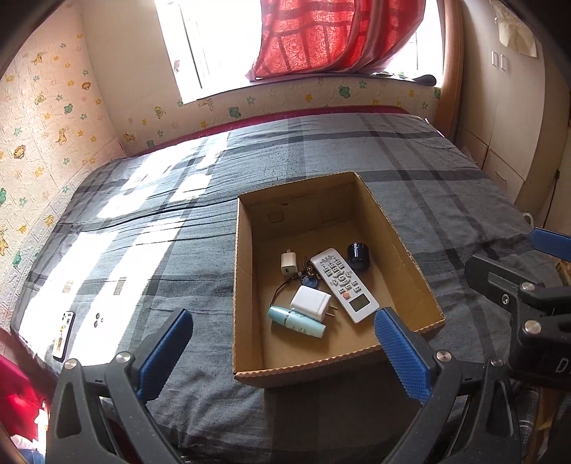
Query: How wide does the hand have to open to take the large white charger at 311,302 in centimeters?
Result: Around 5.4 cm, I'd say.
Query: If you stretched a string from the teal tube at 296,322 straight to the small white charger at 287,262, how long would it be in centimeters?
Result: I get 10.6 cm.
Query: Could you check which is nearer to the camera, the small white charger at 287,262 or the large white charger at 311,302?
Result: It's the large white charger.
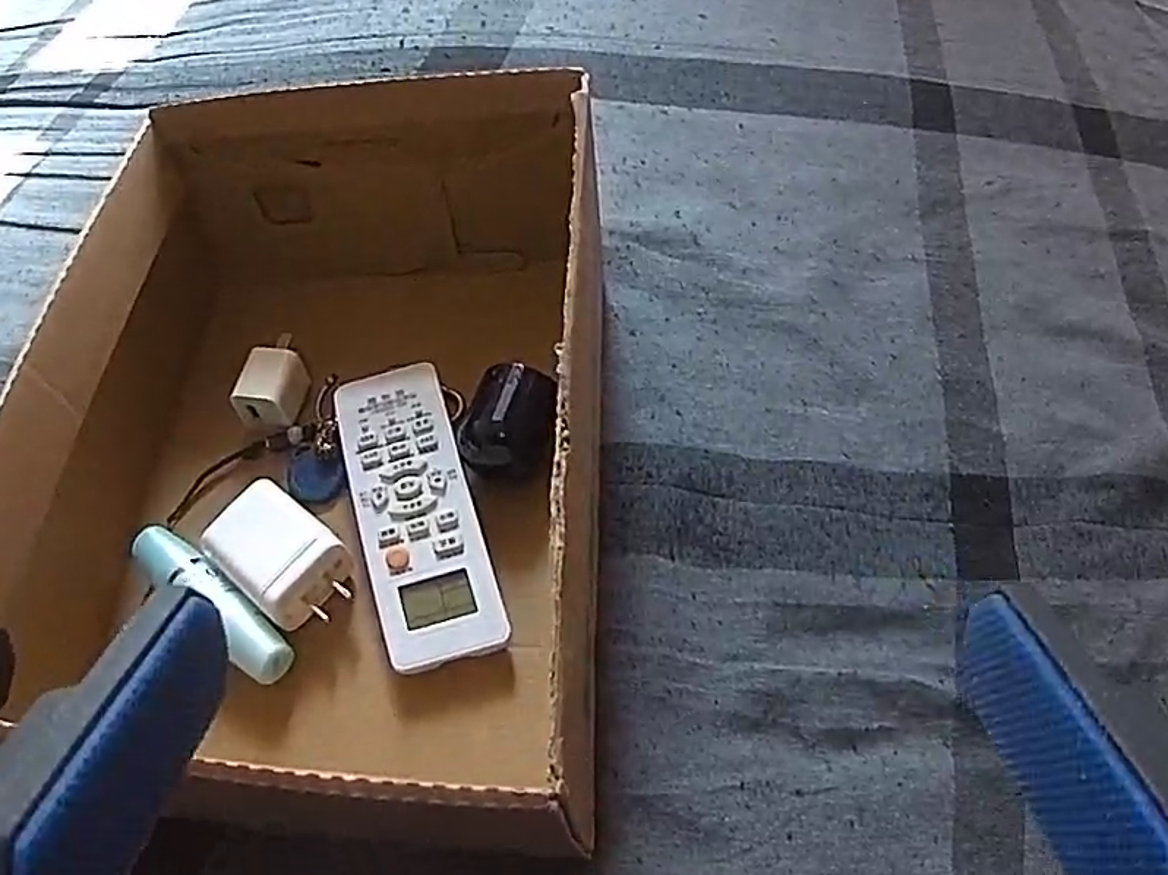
Query: How wide does the hand have to open to take the white remote in centimeters?
Result: Around 4.8 cm, I'd say.
Query: If you stretched a string from the white remote at 417,512 straight to the bed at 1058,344, how long would it be in centimeters?
Result: I get 31.2 cm.
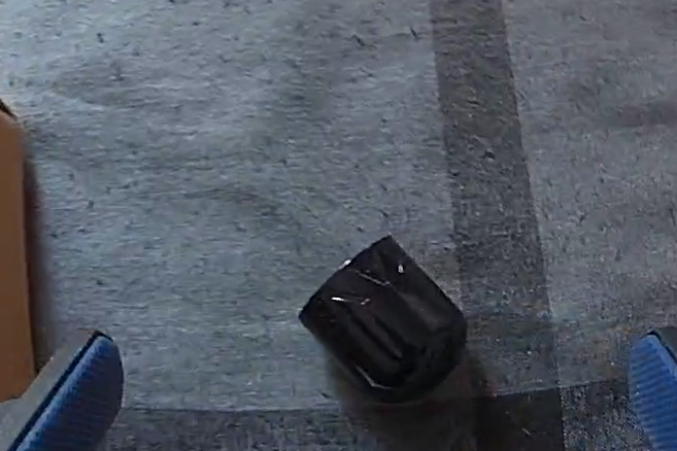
Query: How wide does the hand have to open to take the black cap in centimeters?
Result: Around 4.4 cm, I'd say.
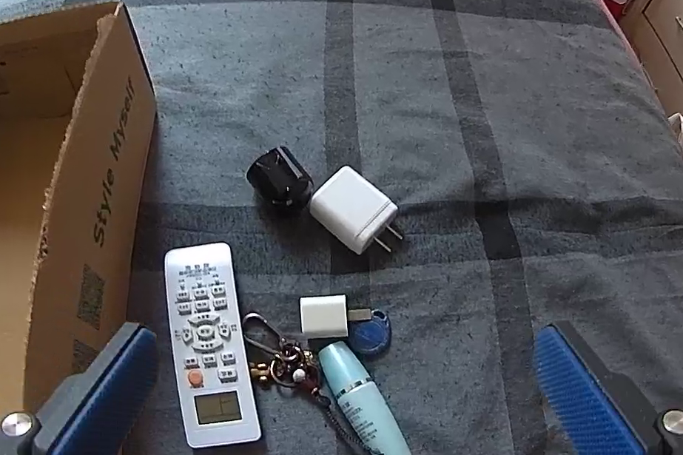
Query: How wide does the hand have to open to take the black plug in centimeters?
Result: Around 4.8 cm, I'd say.
